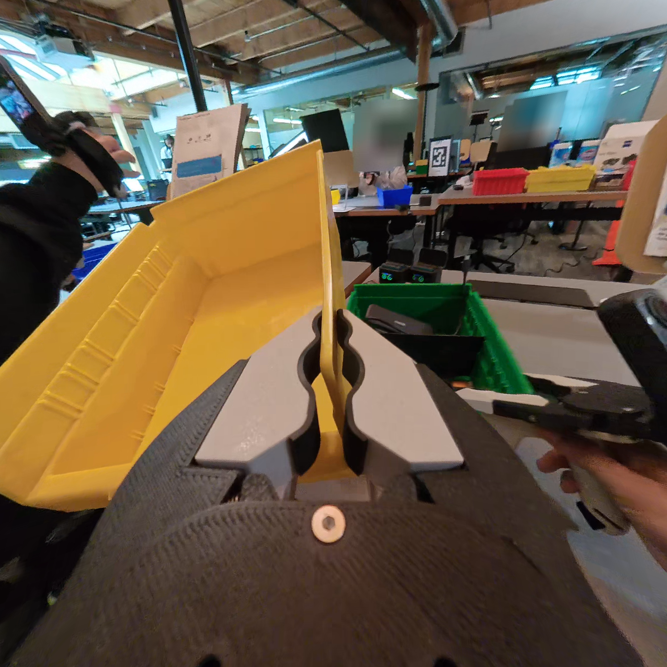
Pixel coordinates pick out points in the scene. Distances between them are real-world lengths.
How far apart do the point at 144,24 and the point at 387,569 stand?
7.38 metres

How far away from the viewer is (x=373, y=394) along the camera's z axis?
0.08 metres

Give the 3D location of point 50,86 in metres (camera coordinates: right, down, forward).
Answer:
(-4.488, -3.925, 4.444)

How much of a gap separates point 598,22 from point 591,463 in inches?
320.55

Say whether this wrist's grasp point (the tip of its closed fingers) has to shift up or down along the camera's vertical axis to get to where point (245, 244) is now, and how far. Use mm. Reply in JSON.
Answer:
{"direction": "up", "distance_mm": 94}

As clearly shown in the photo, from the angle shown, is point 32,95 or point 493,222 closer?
point 32,95

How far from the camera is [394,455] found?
66 mm

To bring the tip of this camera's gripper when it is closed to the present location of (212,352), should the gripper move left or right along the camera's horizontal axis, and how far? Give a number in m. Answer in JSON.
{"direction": "left", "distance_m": 0.115}

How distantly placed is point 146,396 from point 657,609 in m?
0.44

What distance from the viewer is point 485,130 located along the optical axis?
418.5cm

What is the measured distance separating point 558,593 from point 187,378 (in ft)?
0.88

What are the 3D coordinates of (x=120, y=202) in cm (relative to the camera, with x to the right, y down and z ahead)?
(-298.3, -183.1, 391.7)

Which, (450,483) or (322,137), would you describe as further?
(322,137)

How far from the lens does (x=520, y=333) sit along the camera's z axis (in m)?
0.54

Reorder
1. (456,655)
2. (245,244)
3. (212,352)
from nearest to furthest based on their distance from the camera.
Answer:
(456,655)
(212,352)
(245,244)

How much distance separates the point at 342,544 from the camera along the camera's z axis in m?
0.05

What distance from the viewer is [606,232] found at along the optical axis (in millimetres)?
3292

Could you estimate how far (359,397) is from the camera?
81mm

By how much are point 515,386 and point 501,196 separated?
1.65 m

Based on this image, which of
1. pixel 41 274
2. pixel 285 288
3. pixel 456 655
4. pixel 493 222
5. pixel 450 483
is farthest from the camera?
pixel 493 222

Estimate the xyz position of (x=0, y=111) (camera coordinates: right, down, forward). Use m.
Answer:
(-4.645, -3.099, 3.904)

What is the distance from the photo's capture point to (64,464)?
0.584ft

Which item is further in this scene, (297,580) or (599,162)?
(599,162)

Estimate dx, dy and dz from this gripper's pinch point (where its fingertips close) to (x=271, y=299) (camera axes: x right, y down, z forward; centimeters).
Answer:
(-6.5, -2.1, 14.2)

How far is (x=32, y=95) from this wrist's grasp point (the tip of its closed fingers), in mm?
574

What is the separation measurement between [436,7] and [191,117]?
16.790 feet

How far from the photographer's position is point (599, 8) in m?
4.62
